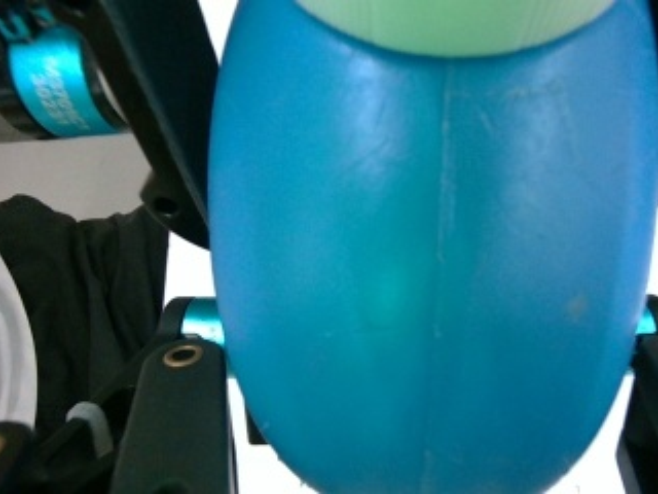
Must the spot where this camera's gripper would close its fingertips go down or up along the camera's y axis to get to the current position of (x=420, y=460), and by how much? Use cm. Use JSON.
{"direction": "down", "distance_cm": 2.2}

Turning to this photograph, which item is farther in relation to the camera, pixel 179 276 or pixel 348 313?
pixel 179 276

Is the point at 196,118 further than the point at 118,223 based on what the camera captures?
No

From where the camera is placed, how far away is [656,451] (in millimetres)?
64

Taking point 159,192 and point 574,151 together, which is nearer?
point 574,151

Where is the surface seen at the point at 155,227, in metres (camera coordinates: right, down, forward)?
(-0.153, -0.017, 0.406)

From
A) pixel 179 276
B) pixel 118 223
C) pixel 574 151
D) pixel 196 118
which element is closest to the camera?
pixel 574 151

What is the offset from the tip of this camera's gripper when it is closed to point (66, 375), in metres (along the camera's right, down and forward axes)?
(-0.206, 0.087, 0.224)

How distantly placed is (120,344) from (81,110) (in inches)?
12.73

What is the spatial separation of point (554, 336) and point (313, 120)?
0.122 ft

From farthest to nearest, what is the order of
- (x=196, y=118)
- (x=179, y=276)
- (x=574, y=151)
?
1. (x=179, y=276)
2. (x=196, y=118)
3. (x=574, y=151)

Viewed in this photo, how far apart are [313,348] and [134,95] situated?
0.039 m

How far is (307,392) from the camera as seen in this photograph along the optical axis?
0.190 feet

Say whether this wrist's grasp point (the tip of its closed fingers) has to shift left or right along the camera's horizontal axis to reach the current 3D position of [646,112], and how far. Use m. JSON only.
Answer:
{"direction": "right", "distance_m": 0.018}

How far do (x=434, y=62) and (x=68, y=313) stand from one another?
1.257 ft

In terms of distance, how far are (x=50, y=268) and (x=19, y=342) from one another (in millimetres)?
60

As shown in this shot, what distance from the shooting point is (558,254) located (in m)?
0.048

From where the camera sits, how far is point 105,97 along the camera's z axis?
0.217 ft

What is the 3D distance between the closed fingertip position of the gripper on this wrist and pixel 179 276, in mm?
287

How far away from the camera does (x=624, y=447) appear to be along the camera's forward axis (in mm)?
69

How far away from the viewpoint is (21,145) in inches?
50.23

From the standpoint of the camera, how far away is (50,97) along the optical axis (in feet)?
0.220

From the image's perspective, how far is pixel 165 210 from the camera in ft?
0.259

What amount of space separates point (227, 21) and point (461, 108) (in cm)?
50.9

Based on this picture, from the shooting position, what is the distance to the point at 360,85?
0.046 m

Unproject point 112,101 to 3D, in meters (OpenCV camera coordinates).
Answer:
(-0.031, -0.021, 0.066)

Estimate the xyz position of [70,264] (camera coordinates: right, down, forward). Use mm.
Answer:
(-205, 14, 369)
